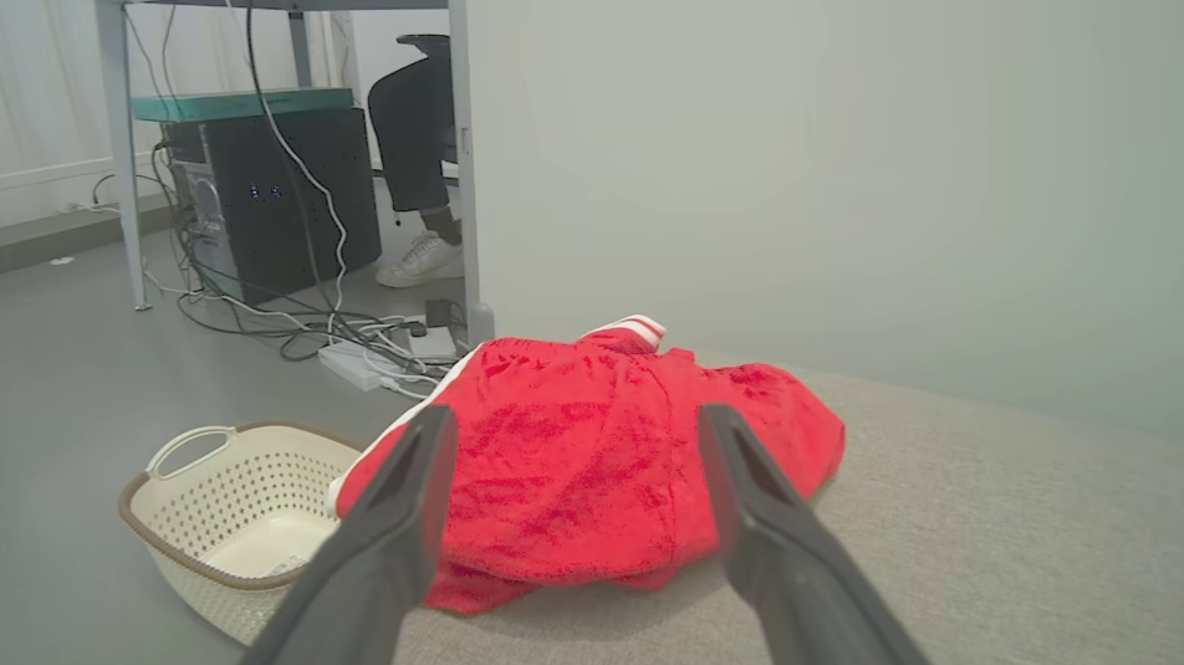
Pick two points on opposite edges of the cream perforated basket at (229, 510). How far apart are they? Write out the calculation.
Real size ≈ 23.2 cm
Endpoints: (173, 587), (292, 424)
Size in the image = √((292 − 173)² + (587 − 424)²) = 202 px
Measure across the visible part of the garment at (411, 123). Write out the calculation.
Real size ≈ 33.6 cm
Endpoints: (408, 65), (417, 210)
Size in the image = √((417 − 408)² + (210 − 65)²) = 145 px
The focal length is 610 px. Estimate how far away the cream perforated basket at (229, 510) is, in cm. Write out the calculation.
Distance = focal length × real size ÷ size in the image = 610 × 23.2 ÷ 202 = 70.1 cm
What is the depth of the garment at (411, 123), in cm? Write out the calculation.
Distance = focal length × real size ÷ size in the image = 610 × 33.6 ÷ 145 = 141.4 cm
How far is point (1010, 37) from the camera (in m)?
0.60
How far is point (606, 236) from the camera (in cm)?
84.5
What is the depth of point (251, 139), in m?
1.38
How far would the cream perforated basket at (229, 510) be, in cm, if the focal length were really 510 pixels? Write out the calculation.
Distance = focal length × real size ÷ size in the image = 510 × 23.2 ÷ 202 = 58.6 cm
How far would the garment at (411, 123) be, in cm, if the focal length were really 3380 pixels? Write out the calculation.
Distance = focal length × real size ÷ size in the image = 3380 × 33.6 ÷ 145 = 783.2 cm
